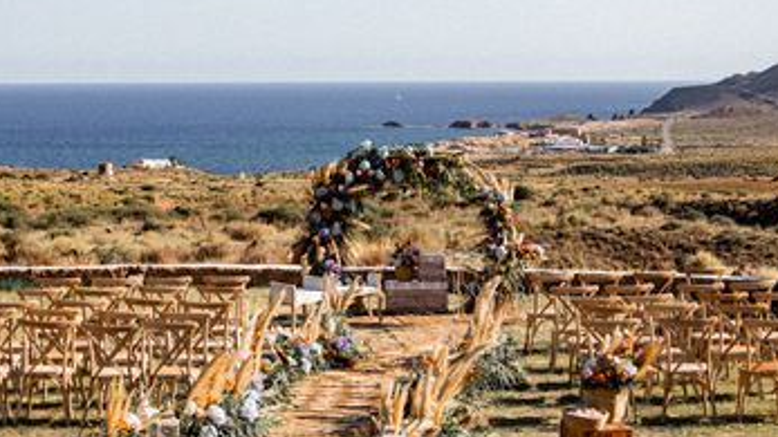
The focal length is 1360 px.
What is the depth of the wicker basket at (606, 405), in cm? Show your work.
Opposite edges: (582, 400), (630, 400)
Actual size ~ 37.2 cm
Size in pixels = 630 - 582 = 48 px
Depth = focal length * actual size / size in pixels = 1360 * 37.2 / 48 = 1054.0 cm
